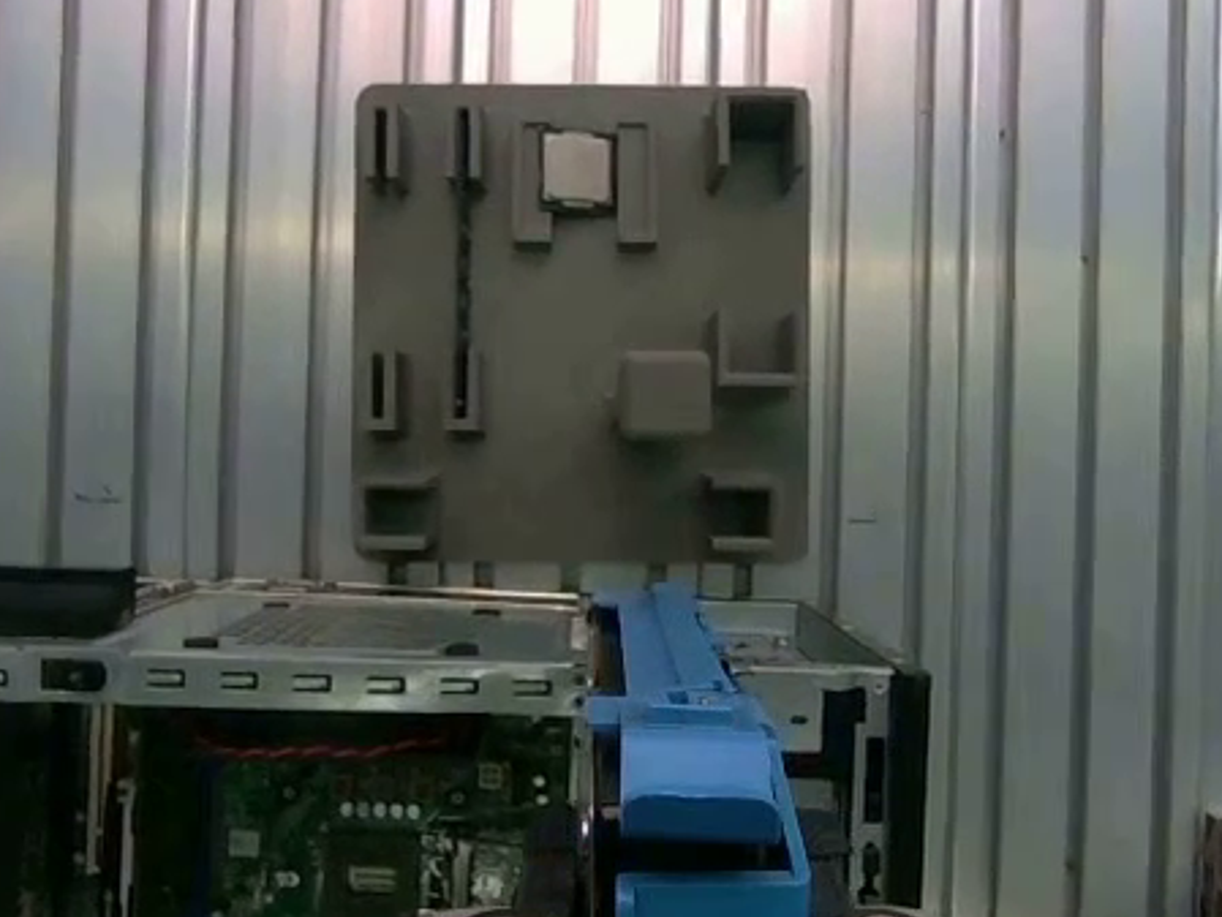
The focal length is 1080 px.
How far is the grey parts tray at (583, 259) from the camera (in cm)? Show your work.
Real size ≈ 21.4 cm
Opposite edges: (582, 88), (582, 559)
Size in the image = 559 - 88 = 471 px
Depth = focal length · real size / size in the image = 1080 · 21.4 / 471 = 49.1 cm
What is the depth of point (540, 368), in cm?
49.0
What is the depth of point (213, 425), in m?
0.497
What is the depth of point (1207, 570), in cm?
50.2
